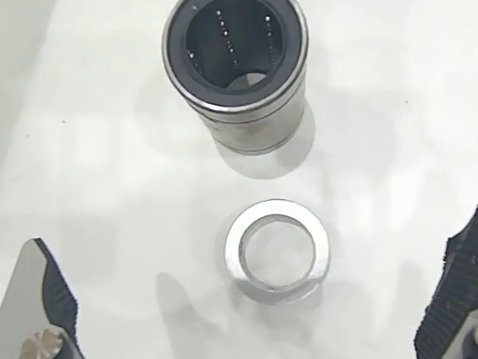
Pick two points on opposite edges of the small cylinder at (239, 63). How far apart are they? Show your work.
Actual size ≈ 4.9 cm
Opposite edges: (164, 63), (306, 63)
Size in the image = 306 − 164 = 142 px
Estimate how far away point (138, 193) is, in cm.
20.7
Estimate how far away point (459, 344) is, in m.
0.081
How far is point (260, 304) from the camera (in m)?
0.198
